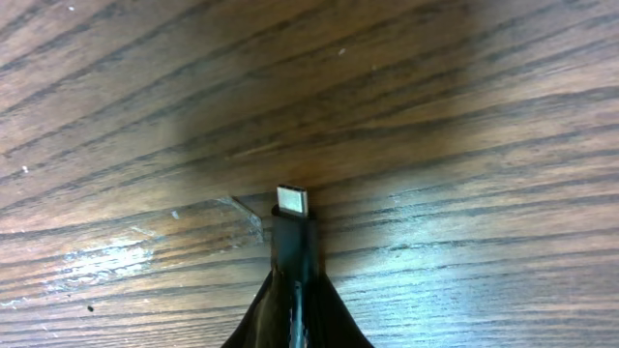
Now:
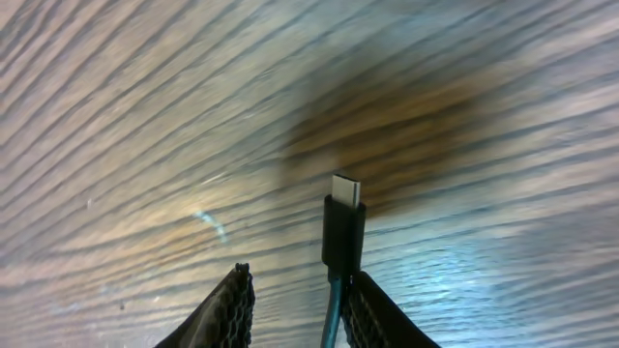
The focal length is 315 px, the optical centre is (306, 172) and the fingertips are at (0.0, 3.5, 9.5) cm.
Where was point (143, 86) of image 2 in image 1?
out of view
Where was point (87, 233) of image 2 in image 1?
[25, 214]
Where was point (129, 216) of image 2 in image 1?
[98, 195]
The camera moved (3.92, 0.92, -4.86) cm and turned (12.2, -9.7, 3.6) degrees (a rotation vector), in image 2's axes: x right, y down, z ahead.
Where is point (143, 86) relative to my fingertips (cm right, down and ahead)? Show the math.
Same point in image 1: out of view, so can't triangulate
Depth ≈ 12.2 cm
Right of the camera = (x − centre x) × depth / focal length = (143 − 306) × 12.2 / 315 = -6.3 cm
Down from the camera = (y − centre y) × depth / focal length = (86 − 172) × 12.2 / 315 = -3.3 cm
Offset = (right, down, depth) − fingertips = (-6.3, -3.3, 12.2) − (0.0, 3.5, 9.5) = (-6.3, -6.8, 2.7) cm
Would the fingertips close on that exact spot? no
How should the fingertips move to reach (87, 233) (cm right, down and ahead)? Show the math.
Same point in image 1: (25, 214)
Lens distortion: small
With the camera's turn undone = (25, 214) rotated by (-12.2, 9.7, -3.6) degrees = (102, 291)
Shift in y = 291 − 233 = 58 px
Pixels from centre = 291 − 172 = 119 px
Depth = (focal length × move down − pixels from centre × move ahead) / shift = (315 × 0.92 − 119 × (-4.86)) / 58 = (289.8 − (-578.34)) / 58 = 868.14 / 58 = 15.0 cm
Right of the camera ≈ -10.6 cm
Down from the camera ≈ 2.9 cm
Offset = (right, down, depth) − fingertips = (-10.6, 2.9, 15.0) − (0.0, 3.5, 9.5) = (-10.6, -0.6, 5.5) cm
Would the fingertips close on that exact spot? no
